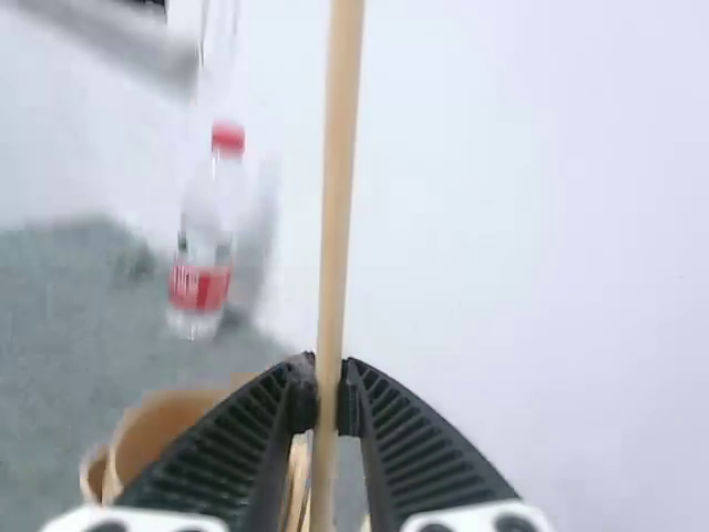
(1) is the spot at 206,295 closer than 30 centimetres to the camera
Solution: no
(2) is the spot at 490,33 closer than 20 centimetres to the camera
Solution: no
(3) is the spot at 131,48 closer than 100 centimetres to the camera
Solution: yes
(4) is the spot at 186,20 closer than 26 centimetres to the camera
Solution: no
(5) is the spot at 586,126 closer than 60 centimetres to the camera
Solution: yes
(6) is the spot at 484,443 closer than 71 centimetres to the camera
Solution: yes
